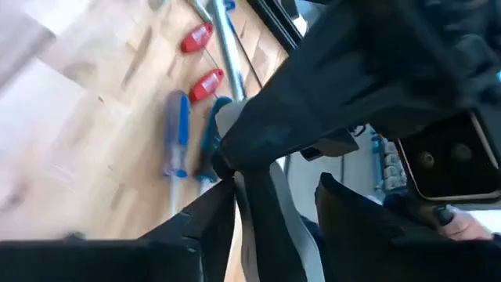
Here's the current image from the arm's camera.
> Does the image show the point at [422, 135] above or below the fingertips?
above
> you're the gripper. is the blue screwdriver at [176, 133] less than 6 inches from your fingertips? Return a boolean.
false
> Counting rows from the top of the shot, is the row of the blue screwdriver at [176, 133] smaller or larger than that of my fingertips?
smaller
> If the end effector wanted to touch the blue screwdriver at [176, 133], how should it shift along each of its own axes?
left: 3.8 inches, down: 1.2 inches, forward: 6.9 inches
